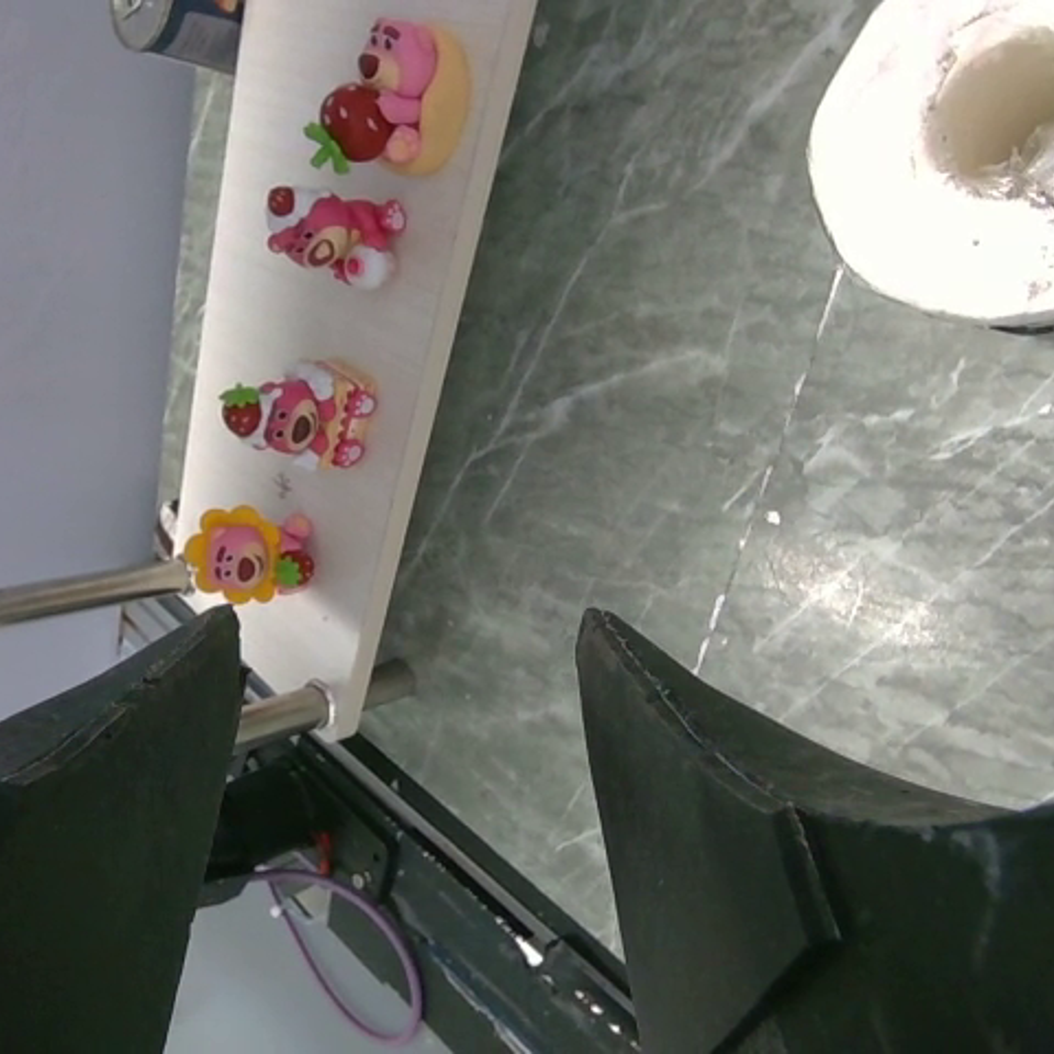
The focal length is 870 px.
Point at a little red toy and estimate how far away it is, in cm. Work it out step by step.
Pixel: (330, 231)
Edges: (270, 230), (390, 246)
Apparent span = √((390 - 270)² + (246 - 230)²) = 121 px
True span ≈ 5.6 cm
Depth = focal length · true span / apparent span = 870 · 5.6 / 121 = 40.3 cm
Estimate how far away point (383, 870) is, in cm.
57.9
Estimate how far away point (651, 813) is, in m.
0.096
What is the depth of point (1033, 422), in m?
0.297
